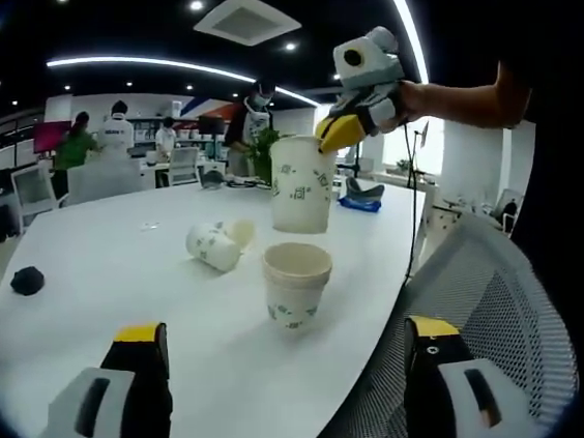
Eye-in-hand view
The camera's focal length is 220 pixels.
Prompt: If I'm looking through this camera, how far away is the white table at (x=104, y=273)?
Response: Approximately 281 millimeters.

Prompt: Tell me the depth offset from the surface at (x=177, y=301) to the surface at (x=316, y=81).
Response: Around 4329 millimeters deeper.

Prompt: I want to know how far the surface at (x=371, y=186) is from the camera.
Response: Approximately 1581 millimeters.

Prompt: camera to the surface at (x=318, y=399) distance pls
Response: The camera is 153 millimeters from the surface at (x=318, y=399).

Prompt: What's the difference between how far the surface at (x=154, y=261) is and how far the surface at (x=366, y=108) is from the camera?
Response: I'd say 167 millimeters.

Prompt: Please compute the straight-line distance between the white table at (x=104, y=273) and the surface at (x=371, y=186).
Response: roughly 1644 millimeters

